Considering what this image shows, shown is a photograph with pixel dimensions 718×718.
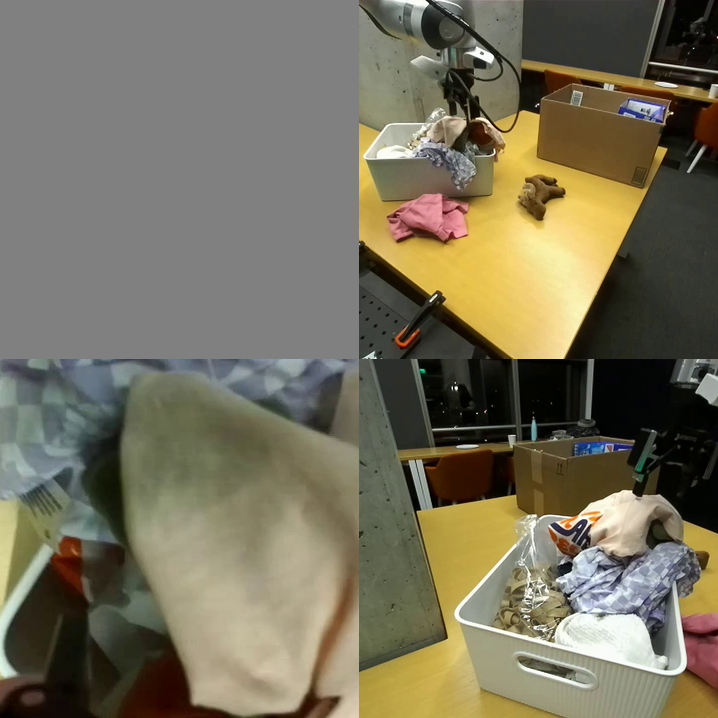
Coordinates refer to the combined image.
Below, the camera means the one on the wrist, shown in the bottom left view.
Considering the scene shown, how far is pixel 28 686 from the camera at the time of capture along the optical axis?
0.383 ft

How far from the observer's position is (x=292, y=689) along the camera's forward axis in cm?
16.1

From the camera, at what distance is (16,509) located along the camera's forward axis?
391mm

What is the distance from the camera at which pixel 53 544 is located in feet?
0.748
